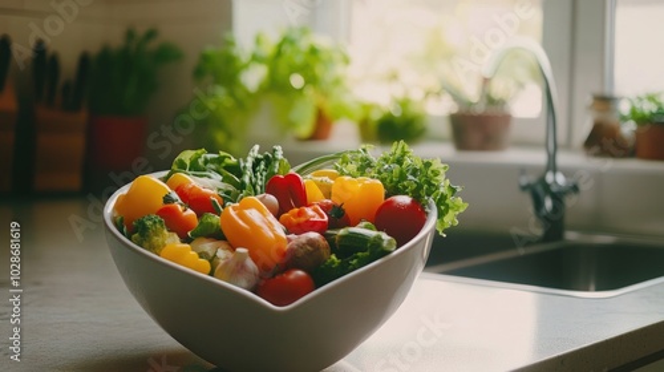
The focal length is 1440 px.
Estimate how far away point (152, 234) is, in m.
1.552
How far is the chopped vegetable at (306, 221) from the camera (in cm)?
157.4
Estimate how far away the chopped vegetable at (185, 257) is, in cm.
152.7
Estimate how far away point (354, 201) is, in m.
1.623
